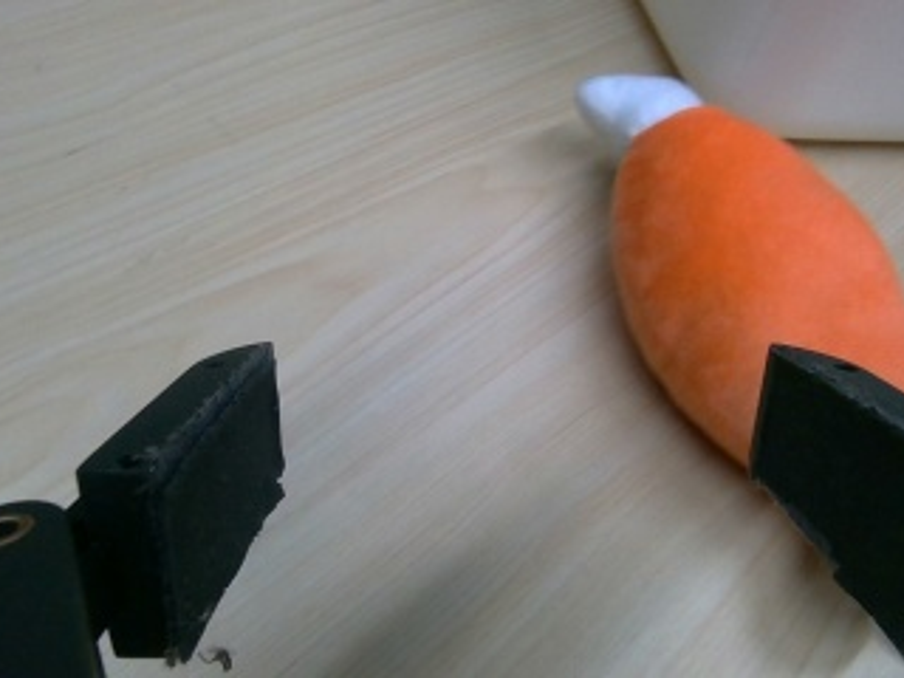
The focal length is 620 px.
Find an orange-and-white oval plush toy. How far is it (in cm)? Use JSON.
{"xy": [752, 261], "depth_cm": 15.5}
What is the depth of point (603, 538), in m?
0.160
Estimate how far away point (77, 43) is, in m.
0.244
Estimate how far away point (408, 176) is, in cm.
22.4
